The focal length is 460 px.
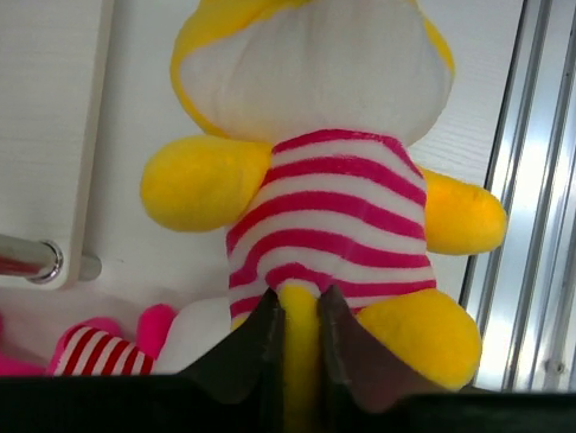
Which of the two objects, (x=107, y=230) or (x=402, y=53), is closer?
(x=402, y=53)

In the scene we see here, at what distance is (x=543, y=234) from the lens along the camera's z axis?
1.194 ft

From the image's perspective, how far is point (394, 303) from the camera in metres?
0.141

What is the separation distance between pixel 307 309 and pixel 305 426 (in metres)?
0.029

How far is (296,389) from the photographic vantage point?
111 millimetres

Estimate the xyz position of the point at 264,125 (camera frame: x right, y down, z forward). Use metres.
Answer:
(-0.007, -0.028, 0.147)

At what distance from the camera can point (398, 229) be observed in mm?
146

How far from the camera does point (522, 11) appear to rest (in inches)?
15.92

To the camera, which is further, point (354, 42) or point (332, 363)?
point (354, 42)

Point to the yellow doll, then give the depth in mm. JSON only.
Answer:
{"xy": [325, 190], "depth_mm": 136}

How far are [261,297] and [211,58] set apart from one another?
0.251ft

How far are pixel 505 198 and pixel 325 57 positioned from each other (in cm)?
29.1

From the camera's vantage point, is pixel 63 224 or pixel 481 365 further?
pixel 481 365

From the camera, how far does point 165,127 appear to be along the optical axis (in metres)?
0.401

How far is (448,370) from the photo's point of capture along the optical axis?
0.132 m

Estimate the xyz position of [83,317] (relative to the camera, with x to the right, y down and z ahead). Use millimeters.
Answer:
(-166, 82, 377)

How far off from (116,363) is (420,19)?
28.1 cm

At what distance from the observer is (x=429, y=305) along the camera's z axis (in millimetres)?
140
